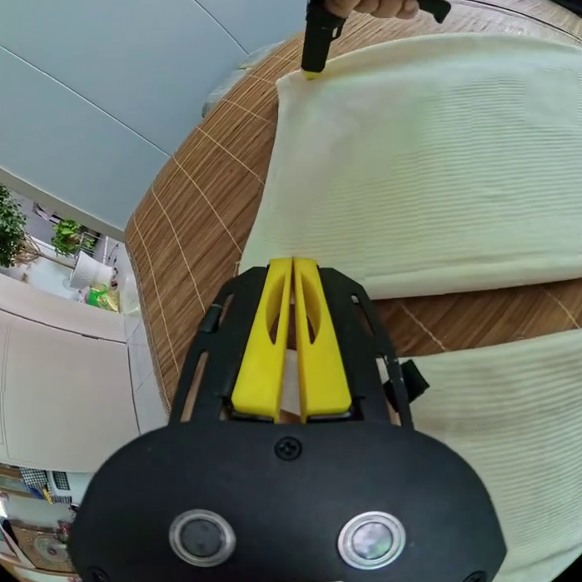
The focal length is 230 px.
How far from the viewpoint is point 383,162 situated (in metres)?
0.151

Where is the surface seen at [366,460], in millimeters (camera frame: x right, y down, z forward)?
(18, 41, 47)

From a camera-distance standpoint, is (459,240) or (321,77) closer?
(459,240)

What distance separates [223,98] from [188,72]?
64.0 cm

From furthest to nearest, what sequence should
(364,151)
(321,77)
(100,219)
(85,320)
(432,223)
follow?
(85,320), (100,219), (321,77), (364,151), (432,223)

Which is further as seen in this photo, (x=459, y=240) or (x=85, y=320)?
(x=85, y=320)

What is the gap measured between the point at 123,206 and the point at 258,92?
91.5 centimetres

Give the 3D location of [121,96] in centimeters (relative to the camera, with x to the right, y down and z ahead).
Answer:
(-62.5, -68.6, 52.2)

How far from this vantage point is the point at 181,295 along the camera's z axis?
0.809ft

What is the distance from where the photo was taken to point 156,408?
3.880 ft

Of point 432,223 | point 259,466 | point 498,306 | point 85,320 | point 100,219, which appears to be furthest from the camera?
point 85,320

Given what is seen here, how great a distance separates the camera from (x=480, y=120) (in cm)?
11.2

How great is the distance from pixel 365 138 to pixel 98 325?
2002mm

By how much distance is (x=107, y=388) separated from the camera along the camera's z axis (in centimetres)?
117.3

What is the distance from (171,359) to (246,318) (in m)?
0.193

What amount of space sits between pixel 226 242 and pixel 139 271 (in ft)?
0.620

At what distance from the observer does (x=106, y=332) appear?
4.724 feet

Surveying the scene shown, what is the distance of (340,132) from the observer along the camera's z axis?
0.590ft

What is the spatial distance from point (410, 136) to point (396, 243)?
9.3 centimetres

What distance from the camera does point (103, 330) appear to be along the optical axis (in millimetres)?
1424

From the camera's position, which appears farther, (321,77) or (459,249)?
(321,77)

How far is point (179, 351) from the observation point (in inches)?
8.94

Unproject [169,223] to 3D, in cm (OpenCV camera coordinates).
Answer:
(-17.3, -9.2, 29.6)
